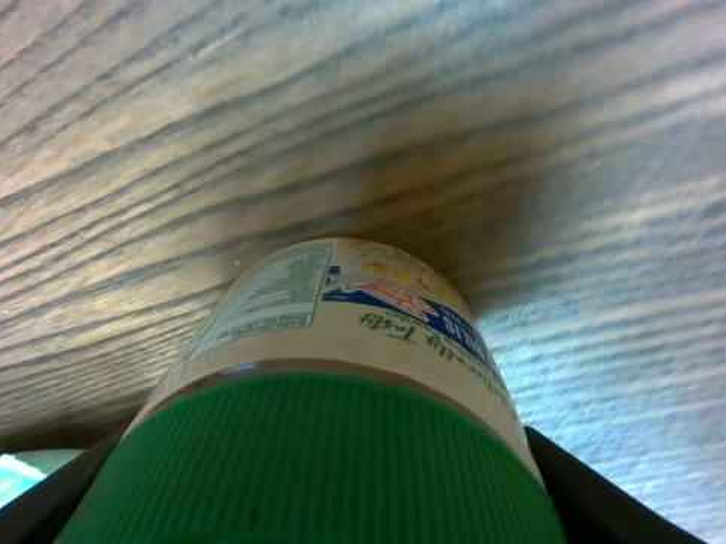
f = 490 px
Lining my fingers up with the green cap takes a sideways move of 0.5 centimetres to the left.
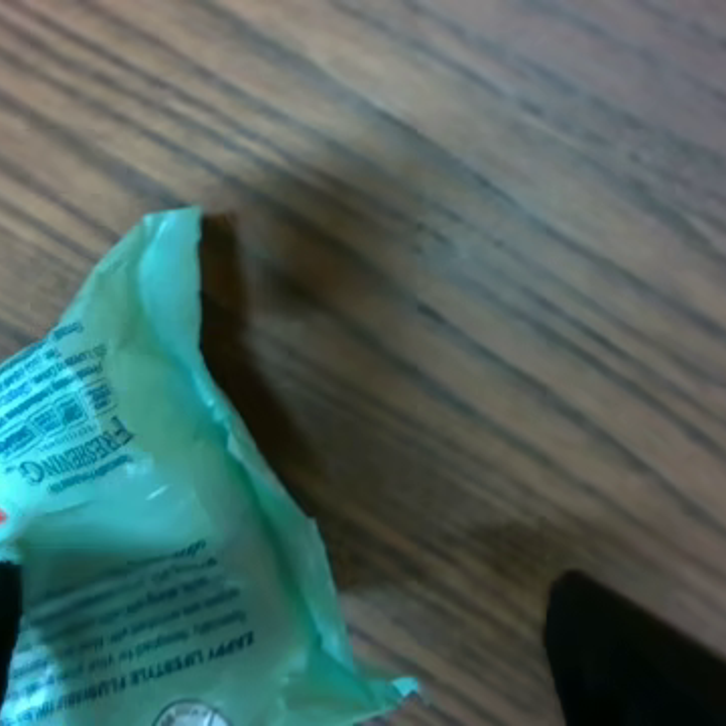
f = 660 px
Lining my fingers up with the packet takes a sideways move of 2.8 centimetres to the left.
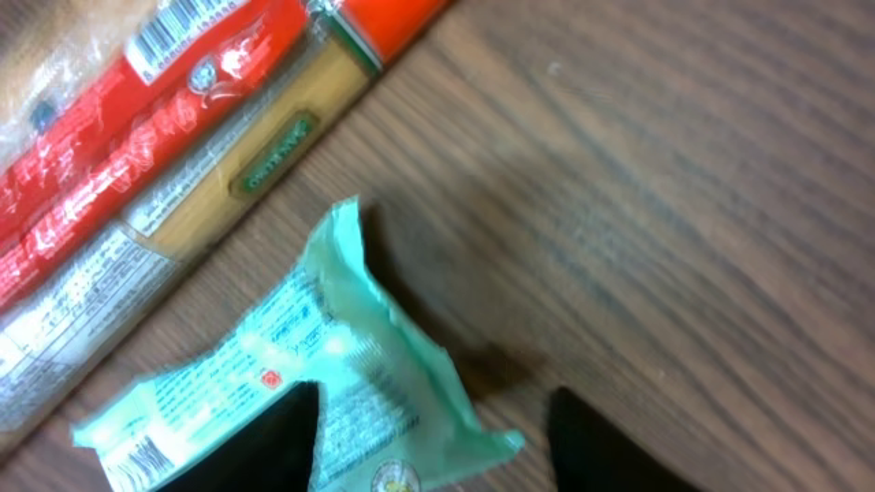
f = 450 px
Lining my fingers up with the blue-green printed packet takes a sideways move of 2.6 centimetres to the left.
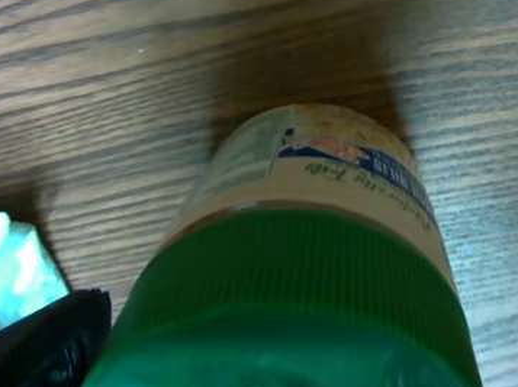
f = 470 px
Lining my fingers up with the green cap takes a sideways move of 0.5 centimetres to the left.
